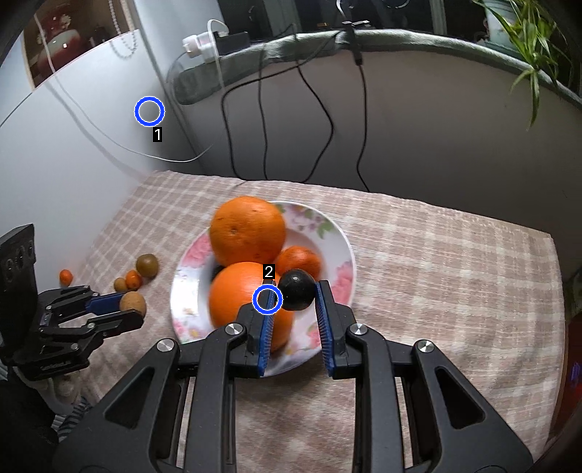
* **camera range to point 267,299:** 0.099 metres
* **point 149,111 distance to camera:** 0.425 metres
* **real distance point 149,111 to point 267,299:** 0.586 metres
